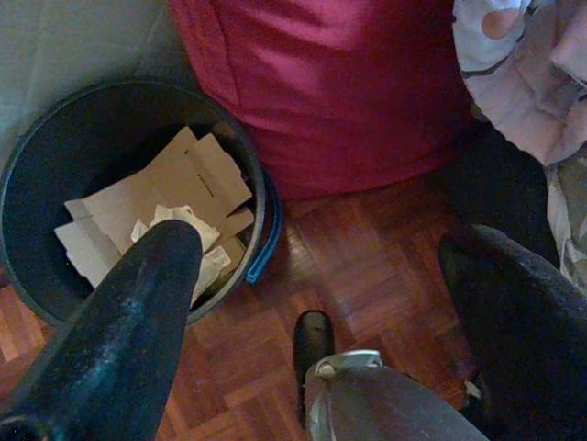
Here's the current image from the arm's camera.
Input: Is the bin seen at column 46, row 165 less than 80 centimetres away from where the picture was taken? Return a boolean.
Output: True
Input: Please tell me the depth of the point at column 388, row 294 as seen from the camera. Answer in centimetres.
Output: 59.5 centimetres.
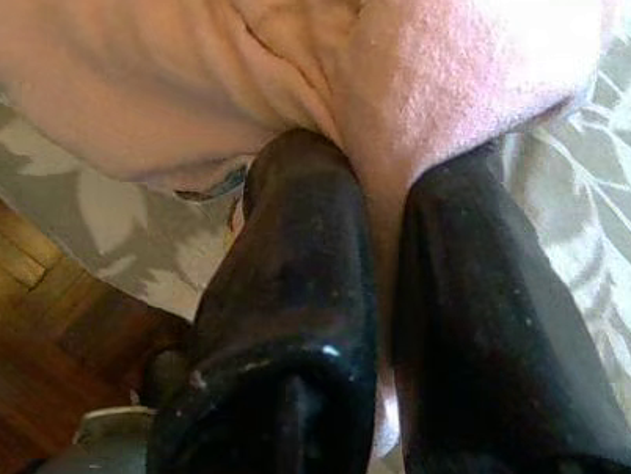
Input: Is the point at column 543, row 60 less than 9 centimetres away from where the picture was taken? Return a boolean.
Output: True
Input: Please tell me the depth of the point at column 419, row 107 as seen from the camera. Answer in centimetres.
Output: 6.8 centimetres.
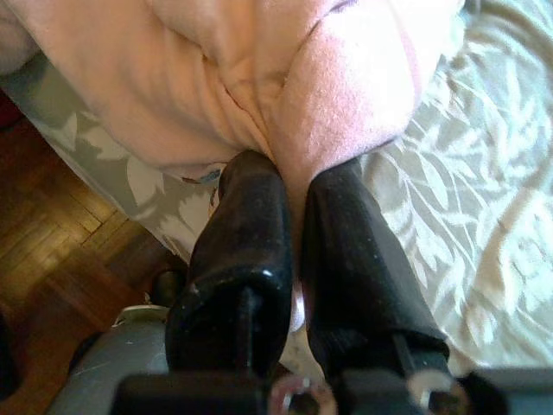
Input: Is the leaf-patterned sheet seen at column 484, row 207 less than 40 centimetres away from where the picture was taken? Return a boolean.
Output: True
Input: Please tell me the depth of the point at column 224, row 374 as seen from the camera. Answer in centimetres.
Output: 5.6 centimetres.
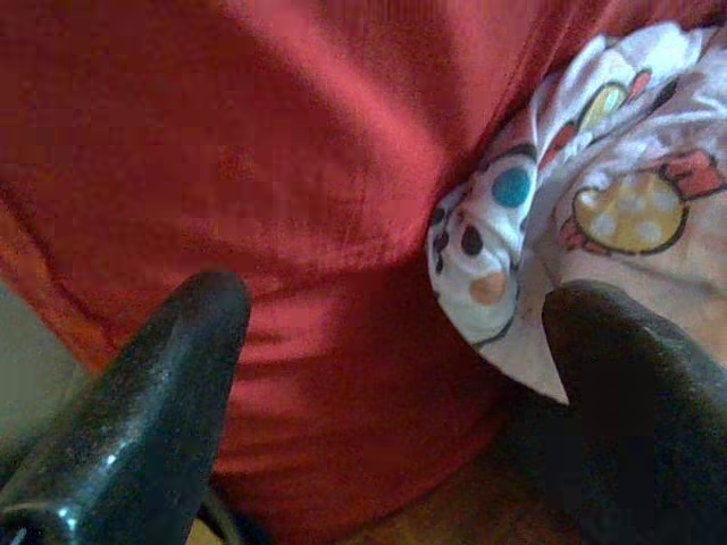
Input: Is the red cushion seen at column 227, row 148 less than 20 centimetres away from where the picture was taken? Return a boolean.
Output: True
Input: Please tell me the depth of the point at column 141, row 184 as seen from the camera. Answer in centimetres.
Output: 12.0 centimetres.
